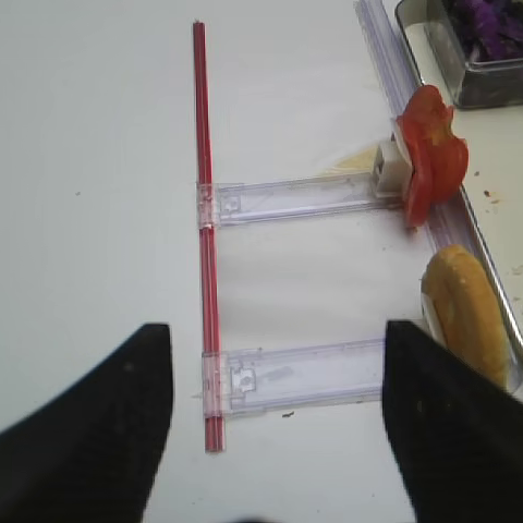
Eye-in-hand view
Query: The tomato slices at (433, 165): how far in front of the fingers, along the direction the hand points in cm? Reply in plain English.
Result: 20.0 centimetres forward.
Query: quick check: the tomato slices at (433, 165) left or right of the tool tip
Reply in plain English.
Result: Right!
